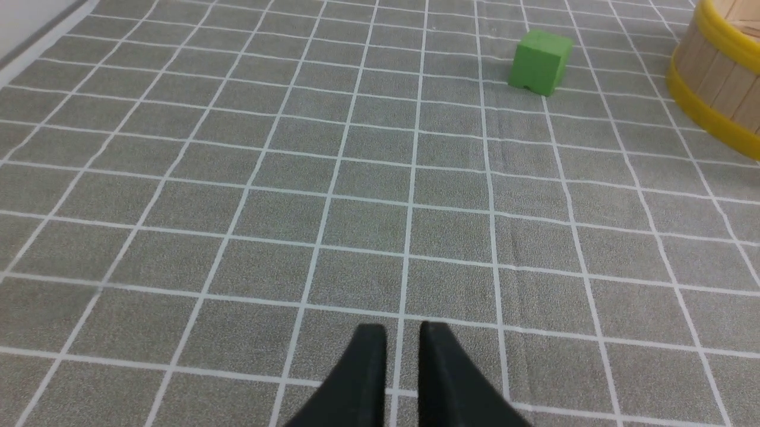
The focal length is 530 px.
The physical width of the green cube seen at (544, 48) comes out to 0.04 metres.
